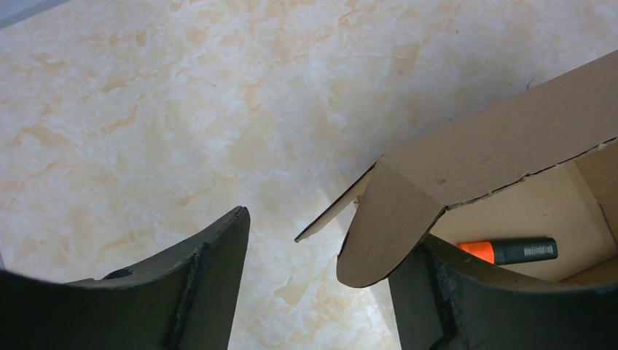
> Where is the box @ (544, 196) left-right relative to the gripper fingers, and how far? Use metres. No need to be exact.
Close to 0.27 metres to the right.
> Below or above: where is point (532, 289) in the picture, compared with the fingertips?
In the picture, point (532, 289) is below the fingertips.
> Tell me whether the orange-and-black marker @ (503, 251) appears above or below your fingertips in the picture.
The orange-and-black marker @ (503, 251) appears below the fingertips in the picture.
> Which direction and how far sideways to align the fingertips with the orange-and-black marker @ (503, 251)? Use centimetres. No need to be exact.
I'd say 21 centimetres to the right.
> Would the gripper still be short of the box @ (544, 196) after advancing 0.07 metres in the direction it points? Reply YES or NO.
YES.
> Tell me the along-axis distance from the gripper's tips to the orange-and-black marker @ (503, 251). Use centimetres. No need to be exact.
The orange-and-black marker @ (503, 251): 8 centimetres.
